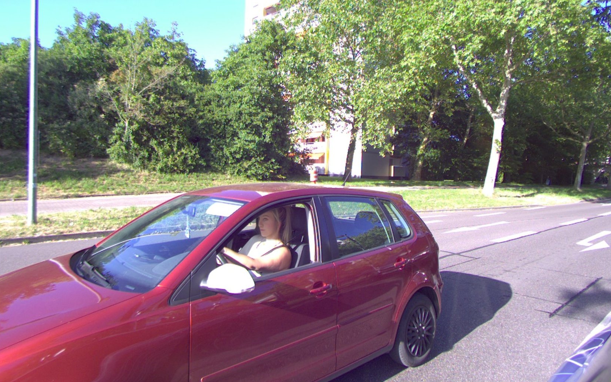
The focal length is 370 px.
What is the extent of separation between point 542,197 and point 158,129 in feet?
83.5

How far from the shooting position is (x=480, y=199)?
20297mm

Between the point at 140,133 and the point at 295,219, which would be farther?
the point at 140,133

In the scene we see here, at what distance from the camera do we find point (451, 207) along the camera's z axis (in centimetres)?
1767

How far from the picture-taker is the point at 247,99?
22237mm

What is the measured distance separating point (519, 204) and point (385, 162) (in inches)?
1144

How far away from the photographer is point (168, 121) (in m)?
20.4

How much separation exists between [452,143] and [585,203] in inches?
814

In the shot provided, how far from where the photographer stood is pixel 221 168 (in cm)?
2149

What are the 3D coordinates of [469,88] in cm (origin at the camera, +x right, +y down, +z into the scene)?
(1225, -740, 2816)

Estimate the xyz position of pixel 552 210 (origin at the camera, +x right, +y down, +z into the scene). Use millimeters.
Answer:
(11580, 854, 18161)

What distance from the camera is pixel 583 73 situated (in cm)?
2246

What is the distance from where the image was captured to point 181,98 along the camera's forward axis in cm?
2292

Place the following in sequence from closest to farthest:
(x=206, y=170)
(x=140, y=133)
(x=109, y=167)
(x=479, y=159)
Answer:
(x=109, y=167)
(x=140, y=133)
(x=206, y=170)
(x=479, y=159)

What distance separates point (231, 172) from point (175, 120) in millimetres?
4318

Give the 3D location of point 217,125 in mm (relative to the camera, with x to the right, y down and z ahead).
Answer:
(-5278, -3788, 21672)

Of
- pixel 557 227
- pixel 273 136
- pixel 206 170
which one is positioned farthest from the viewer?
pixel 273 136

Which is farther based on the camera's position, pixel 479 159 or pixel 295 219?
pixel 479 159

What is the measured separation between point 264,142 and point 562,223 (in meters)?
15.5

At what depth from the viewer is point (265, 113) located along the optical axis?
22184 mm

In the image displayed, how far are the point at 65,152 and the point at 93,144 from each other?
1409 millimetres

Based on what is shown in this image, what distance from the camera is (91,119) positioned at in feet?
61.9

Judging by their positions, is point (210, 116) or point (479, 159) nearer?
point (210, 116)
